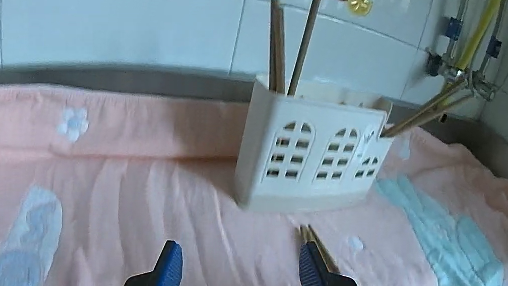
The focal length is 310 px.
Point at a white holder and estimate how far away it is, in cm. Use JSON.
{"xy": [314, 151], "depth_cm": 32.8}
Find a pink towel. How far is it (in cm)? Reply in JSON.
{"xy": [62, 193], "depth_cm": 31.1}
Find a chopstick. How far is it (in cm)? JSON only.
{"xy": [300, 59], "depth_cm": 26.4}
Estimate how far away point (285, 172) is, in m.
0.34
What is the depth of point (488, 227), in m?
0.42
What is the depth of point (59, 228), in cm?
27.1
